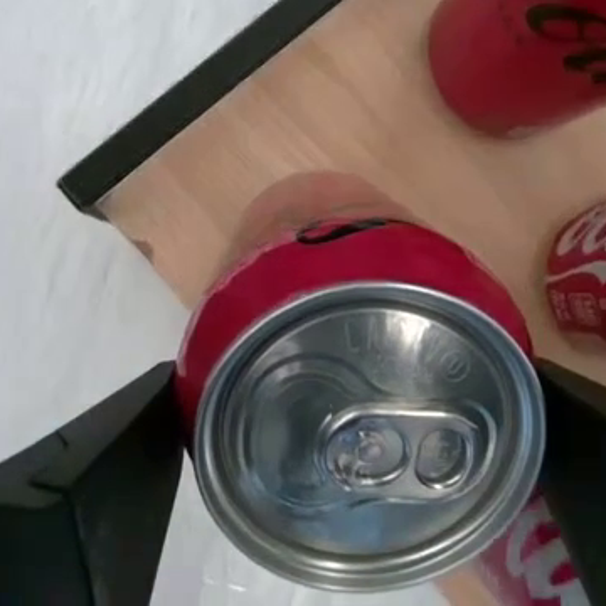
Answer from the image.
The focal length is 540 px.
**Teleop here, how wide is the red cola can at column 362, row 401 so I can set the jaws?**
around 6.1cm

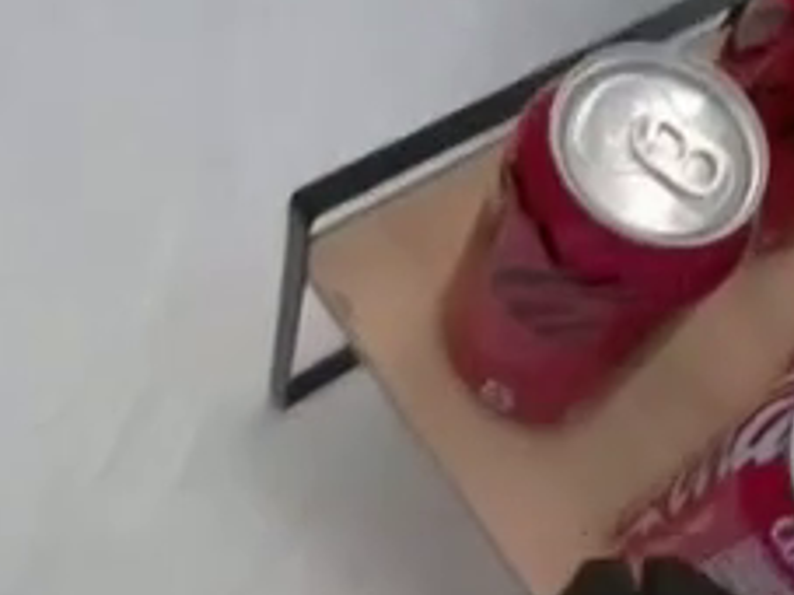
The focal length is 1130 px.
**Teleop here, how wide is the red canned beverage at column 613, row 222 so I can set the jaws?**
around 5.9cm

